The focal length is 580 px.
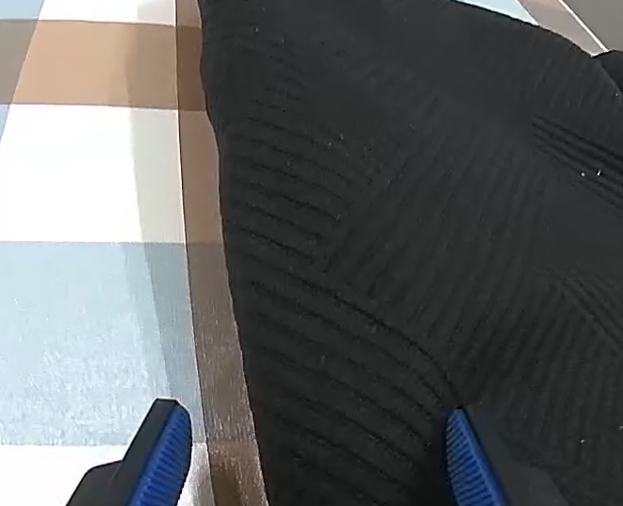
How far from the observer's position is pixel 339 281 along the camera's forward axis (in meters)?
0.160

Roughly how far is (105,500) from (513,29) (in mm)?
301

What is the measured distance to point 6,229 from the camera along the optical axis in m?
0.178

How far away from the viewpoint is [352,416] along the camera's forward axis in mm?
138

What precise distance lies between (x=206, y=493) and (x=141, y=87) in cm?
17.2

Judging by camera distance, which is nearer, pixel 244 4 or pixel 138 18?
pixel 244 4

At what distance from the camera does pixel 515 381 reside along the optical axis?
0.162 m

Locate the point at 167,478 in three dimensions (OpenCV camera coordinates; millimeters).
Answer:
(-27, 42, 103)

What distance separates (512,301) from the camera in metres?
0.179

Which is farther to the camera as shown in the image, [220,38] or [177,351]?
[220,38]

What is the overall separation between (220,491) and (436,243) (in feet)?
0.321

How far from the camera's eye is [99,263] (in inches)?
7.15

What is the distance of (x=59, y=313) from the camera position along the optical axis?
0.548 ft

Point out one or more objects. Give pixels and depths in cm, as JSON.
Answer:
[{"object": "black ribbed knit garment", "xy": [475, 161], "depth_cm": 21.4}]

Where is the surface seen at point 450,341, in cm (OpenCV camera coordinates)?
(3.9, 2.5, 16.0)

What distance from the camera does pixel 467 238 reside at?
186 millimetres

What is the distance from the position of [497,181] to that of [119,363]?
147 mm

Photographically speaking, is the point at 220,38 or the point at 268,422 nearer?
the point at 268,422
